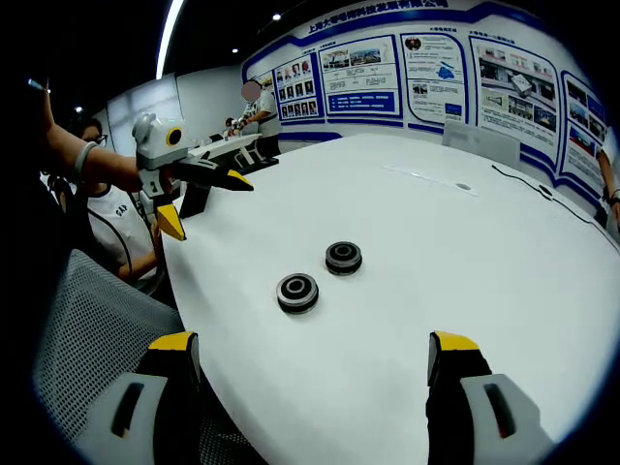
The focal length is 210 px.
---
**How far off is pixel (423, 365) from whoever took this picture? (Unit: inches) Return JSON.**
{"estimate_in": 5.2}

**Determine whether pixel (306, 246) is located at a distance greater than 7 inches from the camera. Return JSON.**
{"estimate": true}

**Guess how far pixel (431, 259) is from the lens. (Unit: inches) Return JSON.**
{"estimate_in": 9.1}

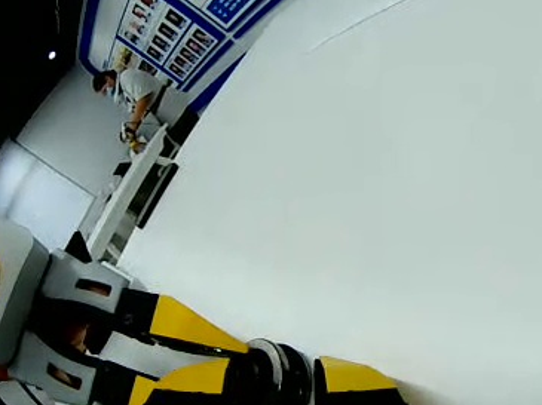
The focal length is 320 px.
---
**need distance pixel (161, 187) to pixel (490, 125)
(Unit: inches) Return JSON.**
{"estimate_in": 23.5}

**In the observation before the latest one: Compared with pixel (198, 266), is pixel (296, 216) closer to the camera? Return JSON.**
{"estimate": false}

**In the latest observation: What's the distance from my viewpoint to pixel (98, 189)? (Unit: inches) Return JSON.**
{"estimate_in": 152.0}

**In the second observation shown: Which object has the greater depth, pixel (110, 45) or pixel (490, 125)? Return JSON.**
{"estimate": "pixel (110, 45)"}

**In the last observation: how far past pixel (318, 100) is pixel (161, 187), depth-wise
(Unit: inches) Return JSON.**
{"estimate_in": 13.2}

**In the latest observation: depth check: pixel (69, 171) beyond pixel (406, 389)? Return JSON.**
{"estimate": true}

